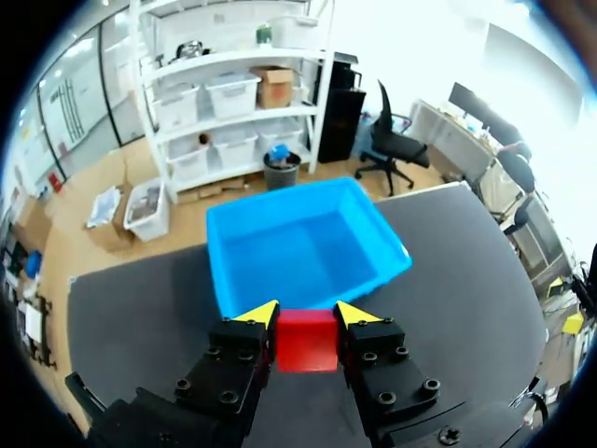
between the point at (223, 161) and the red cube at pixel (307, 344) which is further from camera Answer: the point at (223, 161)
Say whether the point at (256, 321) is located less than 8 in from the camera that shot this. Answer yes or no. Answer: yes
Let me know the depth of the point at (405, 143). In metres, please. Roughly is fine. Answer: 1.22 m
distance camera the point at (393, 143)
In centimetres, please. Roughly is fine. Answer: 122 cm
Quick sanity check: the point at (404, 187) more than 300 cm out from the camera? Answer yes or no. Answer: no
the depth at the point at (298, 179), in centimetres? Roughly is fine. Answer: 149 cm
